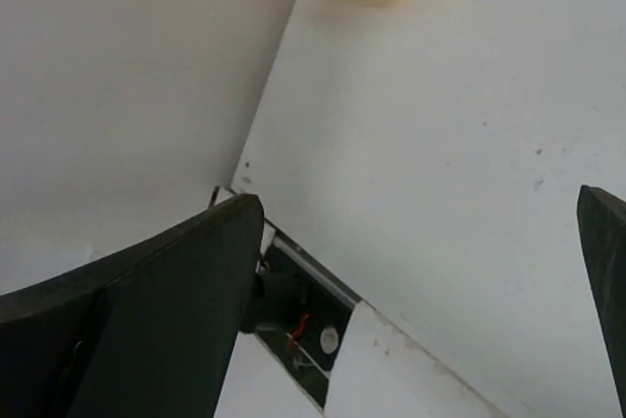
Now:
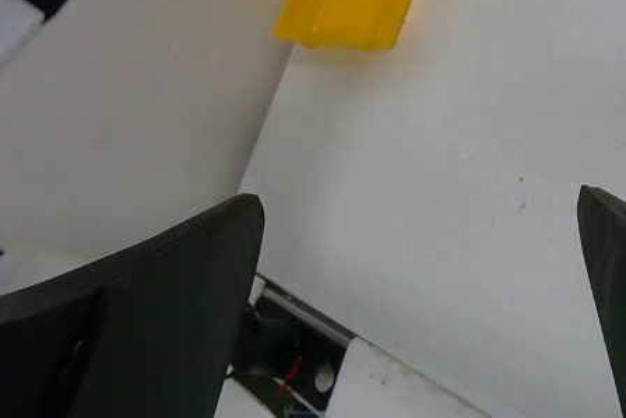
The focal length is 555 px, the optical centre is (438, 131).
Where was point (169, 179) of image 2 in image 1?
[178, 120]
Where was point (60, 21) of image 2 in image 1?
out of view
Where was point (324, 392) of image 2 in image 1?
[330, 353]
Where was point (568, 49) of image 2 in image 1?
[601, 1]
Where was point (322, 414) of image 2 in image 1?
[327, 374]
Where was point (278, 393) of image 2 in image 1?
[287, 346]
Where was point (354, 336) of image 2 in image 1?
[359, 299]
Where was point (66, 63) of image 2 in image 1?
[58, 0]
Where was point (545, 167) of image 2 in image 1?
[567, 140]
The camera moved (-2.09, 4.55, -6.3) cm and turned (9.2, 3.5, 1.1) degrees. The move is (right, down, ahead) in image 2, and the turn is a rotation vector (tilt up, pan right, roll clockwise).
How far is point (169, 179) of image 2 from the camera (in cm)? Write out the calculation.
Same point in image 1: (178, 120)
Lens distortion: small
Corrected for the turn = (178, 120) rotated by (-9.2, -3.5, -1.1) degrees = (133, 216)
Parallax in y = 216 - 179 = 37 px
Pixels from centre = 216 - 131 = 85 px
Depth = (focal length * move down - pixels from centre * move ahead) / parallax = (555 * 4.55 - 85 * (-6.3)) / 37 = (2525.25 - (-535.5)) / 37 = 3060.75 / 37 = 82.7 cm
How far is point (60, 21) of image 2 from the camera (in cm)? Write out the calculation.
Same point in image 1: out of view, so can't triangulate
Estimated depth: about 72.9 cm
